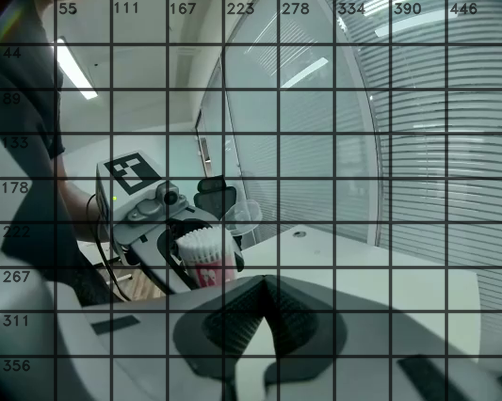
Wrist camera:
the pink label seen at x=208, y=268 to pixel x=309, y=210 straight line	66.2 centimeters.
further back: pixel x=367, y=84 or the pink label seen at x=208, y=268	Pixel x=367, y=84.
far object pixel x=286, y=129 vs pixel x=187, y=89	Pixel x=187, y=89.
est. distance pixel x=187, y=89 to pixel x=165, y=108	70.1 centimeters.
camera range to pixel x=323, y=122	48.9 centimeters.
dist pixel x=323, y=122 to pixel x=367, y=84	22.1 centimeters.
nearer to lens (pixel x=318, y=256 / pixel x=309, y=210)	Pixel x=318, y=256.
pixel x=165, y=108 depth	251.8 centimeters.
